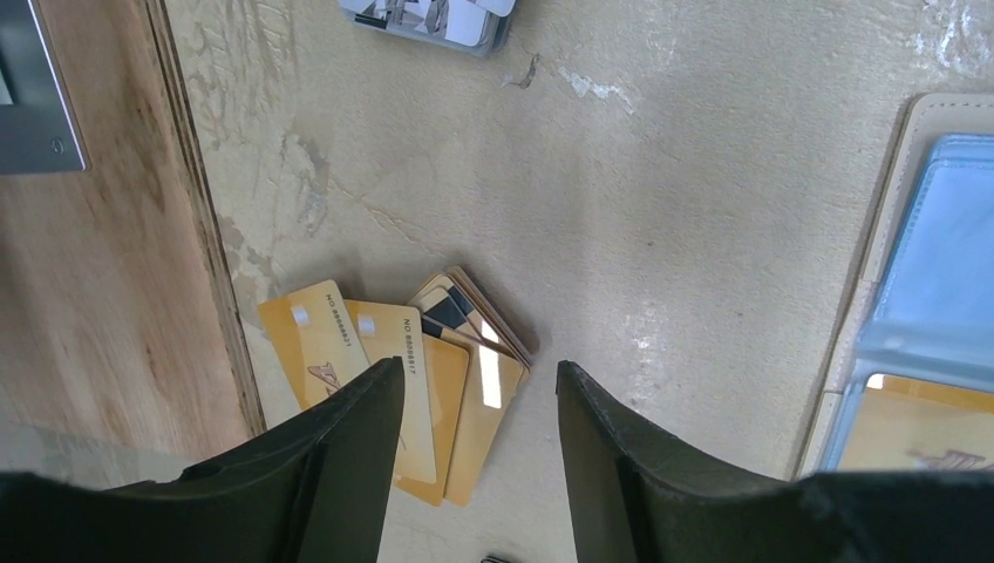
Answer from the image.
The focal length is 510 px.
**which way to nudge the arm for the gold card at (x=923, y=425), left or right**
right

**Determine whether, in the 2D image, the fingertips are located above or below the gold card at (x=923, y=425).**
above

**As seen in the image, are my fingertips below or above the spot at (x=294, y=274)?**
below

